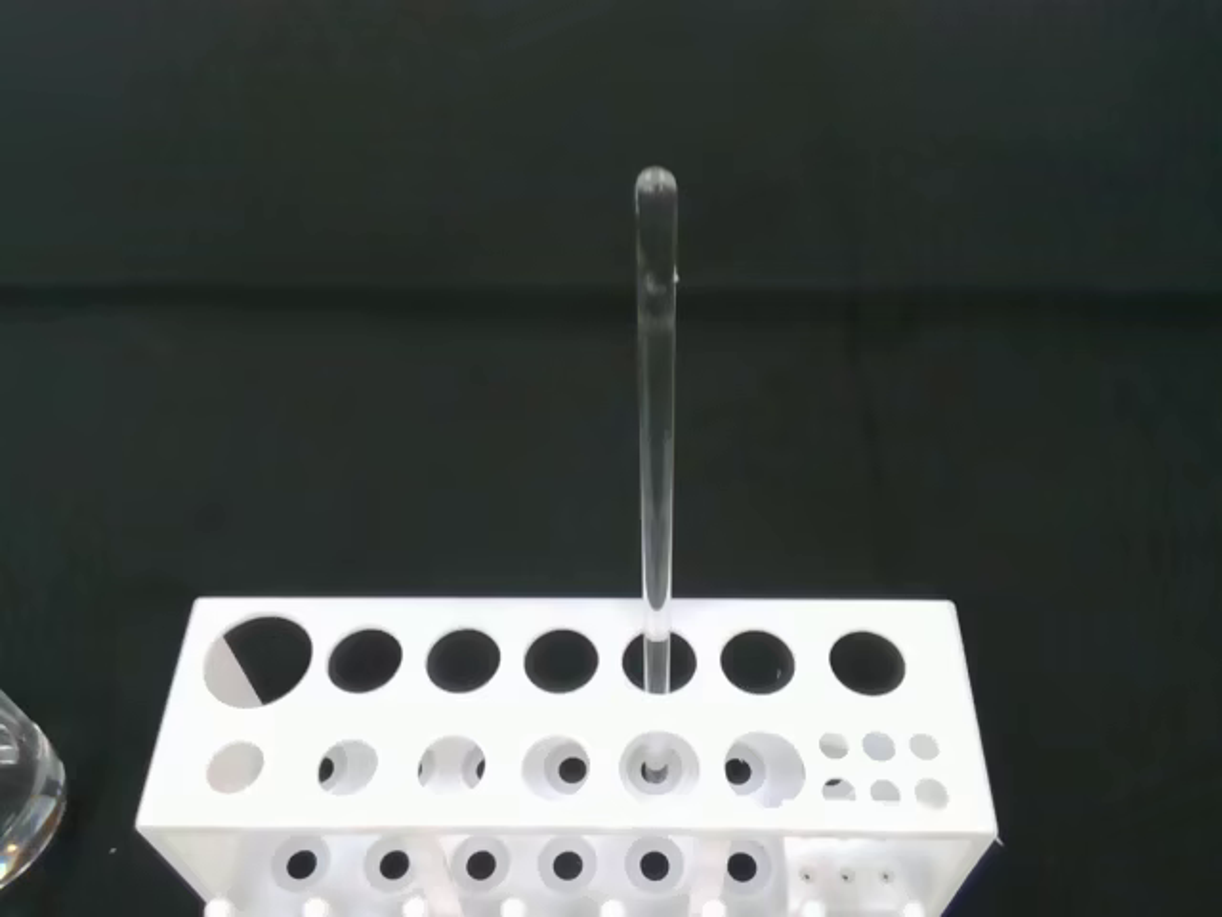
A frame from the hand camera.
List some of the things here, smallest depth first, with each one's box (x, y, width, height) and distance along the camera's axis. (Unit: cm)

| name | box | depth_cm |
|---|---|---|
| glass stirring rod | [636, 166, 42, 617] | 22.3 |
| clear glass beaker | [0, 692, 65, 196] | 38.6 |

